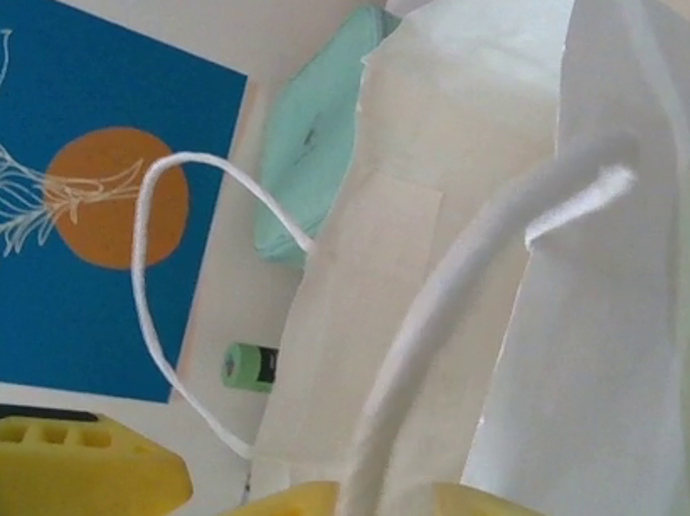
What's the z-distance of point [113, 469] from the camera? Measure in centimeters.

19.9 centimeters.

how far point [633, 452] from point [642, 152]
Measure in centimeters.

7.3 centimeters.

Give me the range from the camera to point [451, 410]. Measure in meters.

0.278 meters.

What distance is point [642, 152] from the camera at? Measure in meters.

0.152 meters.

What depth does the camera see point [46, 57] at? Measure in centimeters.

72.7 centimeters.

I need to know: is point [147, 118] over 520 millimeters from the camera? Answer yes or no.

Yes.

